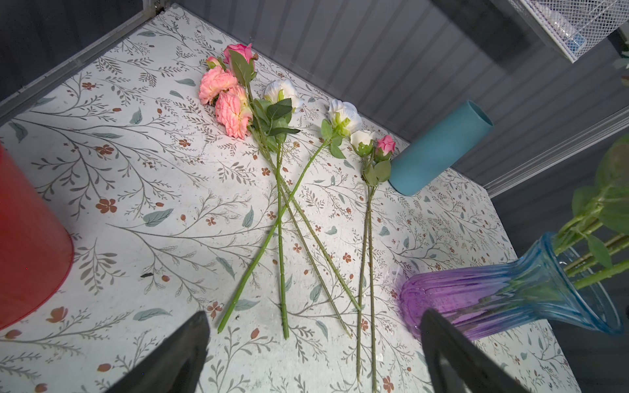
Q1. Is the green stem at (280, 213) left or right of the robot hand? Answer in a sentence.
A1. With the gripper as reference, the green stem at (280, 213) sits to the left.

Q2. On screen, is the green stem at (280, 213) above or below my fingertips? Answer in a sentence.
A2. The green stem at (280, 213) appears above the fingertips in the shot.

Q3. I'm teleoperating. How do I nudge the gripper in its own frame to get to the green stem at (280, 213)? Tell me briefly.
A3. It's 0.049 m left, 0.084 m down and 0.228 m forward.

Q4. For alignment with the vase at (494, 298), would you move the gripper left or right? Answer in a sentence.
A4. To reach the vase at (494, 298), the hand has to go right.

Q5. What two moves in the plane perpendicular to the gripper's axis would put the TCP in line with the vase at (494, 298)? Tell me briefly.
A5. The gripper should go 0.227 m right and 0.141 m down.

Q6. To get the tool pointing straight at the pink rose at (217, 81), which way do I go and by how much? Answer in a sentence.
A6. For the TCP to aim directly at the pink rose at (217, 81), the required in-plane correction is 0.155 m left and 0.085 m up.

